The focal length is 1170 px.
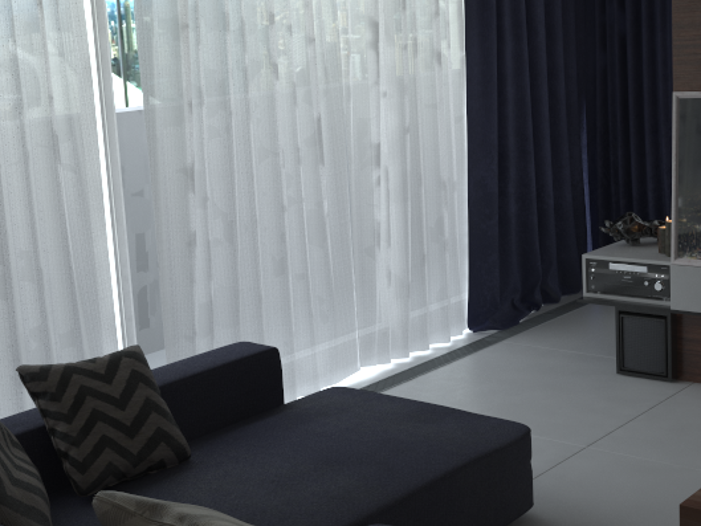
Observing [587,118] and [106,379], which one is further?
[587,118]

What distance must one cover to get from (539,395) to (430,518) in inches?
68.9

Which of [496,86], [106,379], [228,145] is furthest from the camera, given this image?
[496,86]

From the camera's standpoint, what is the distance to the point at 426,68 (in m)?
5.48

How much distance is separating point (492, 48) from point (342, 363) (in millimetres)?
1783

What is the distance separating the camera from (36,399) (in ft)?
10.6

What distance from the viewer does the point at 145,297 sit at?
4.55m

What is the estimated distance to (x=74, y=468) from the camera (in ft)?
10.3

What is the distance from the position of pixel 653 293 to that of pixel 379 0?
1731 mm

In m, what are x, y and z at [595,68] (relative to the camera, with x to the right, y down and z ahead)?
(1.35, -1.07, 6.49)

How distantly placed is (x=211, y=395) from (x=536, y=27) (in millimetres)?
3195

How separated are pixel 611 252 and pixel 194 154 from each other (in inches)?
76.1

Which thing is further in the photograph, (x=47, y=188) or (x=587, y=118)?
(x=587, y=118)

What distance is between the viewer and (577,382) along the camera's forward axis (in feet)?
16.5

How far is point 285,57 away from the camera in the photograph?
4739 mm

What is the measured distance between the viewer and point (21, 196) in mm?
3883

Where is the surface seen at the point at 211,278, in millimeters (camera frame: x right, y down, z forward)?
(-536, 61, 4491)

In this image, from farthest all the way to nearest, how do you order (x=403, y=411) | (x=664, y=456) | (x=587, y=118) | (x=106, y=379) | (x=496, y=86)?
(x=587, y=118), (x=496, y=86), (x=664, y=456), (x=403, y=411), (x=106, y=379)

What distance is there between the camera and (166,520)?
2.12 metres

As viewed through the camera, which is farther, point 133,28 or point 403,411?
point 133,28

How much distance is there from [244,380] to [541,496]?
104 centimetres

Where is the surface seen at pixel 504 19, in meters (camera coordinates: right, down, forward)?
(0.77, -1.22, 5.87)

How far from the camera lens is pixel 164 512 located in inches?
84.1
